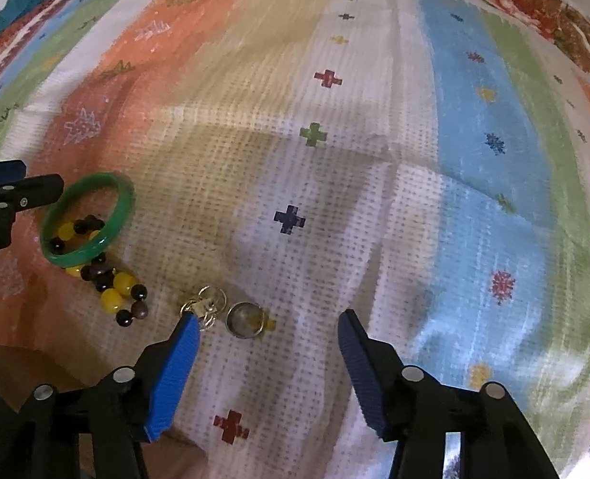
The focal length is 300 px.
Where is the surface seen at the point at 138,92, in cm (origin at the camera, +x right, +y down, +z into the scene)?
(-12.3, -12.0, 19.1)

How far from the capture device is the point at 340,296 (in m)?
0.15

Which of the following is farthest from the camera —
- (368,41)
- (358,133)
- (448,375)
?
(368,41)

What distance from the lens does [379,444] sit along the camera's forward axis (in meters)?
0.12

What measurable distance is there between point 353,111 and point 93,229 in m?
0.19

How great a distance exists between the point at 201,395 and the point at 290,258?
0.283ft

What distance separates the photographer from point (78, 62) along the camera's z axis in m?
0.21

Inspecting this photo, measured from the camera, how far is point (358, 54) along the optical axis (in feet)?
0.67

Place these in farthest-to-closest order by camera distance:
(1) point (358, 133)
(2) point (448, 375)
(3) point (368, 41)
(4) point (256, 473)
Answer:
(3) point (368, 41) > (1) point (358, 133) > (2) point (448, 375) > (4) point (256, 473)

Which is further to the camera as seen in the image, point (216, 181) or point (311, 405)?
point (216, 181)

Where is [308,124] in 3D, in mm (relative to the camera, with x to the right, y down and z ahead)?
(9, -73, 177)

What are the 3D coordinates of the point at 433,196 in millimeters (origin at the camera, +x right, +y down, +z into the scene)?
(85, -27, 165)

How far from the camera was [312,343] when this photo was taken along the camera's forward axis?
0.14m

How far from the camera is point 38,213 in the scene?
156 millimetres

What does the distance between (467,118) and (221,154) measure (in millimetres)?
189

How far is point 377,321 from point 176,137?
16.6 cm

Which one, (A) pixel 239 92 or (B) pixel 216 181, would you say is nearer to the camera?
(B) pixel 216 181

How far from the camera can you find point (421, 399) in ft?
0.21

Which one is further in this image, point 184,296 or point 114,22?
point 114,22

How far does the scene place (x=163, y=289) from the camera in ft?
0.48

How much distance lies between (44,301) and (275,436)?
0.551 feet

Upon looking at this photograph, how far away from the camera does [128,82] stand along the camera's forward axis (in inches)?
7.67

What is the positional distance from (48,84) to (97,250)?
0.765 feet
